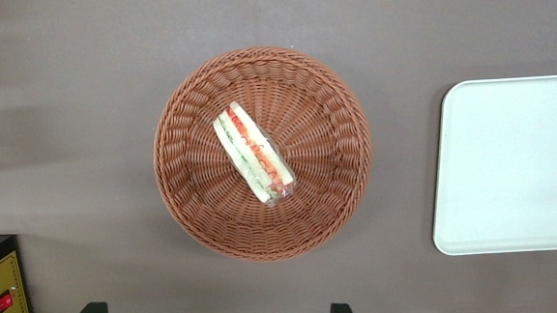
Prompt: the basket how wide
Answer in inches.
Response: 11.4 in

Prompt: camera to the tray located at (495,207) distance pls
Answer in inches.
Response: 22.7 in

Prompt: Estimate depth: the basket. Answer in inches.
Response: 20.8 in

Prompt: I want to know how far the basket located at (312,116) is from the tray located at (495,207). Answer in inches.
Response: 12.7 in

